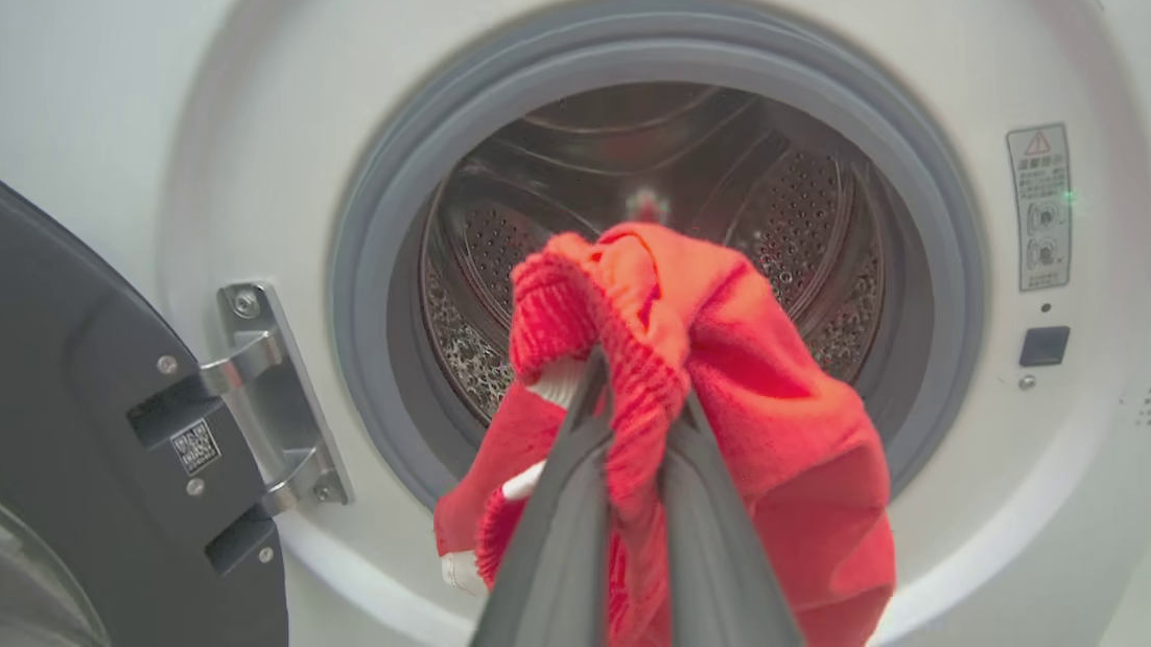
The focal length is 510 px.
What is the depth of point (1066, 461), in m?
0.266
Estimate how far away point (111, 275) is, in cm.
19.2
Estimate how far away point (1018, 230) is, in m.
0.230
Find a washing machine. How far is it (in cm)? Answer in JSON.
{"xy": [939, 94], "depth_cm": 21.0}
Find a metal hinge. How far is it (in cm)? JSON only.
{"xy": [261, 363], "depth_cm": 25.5}
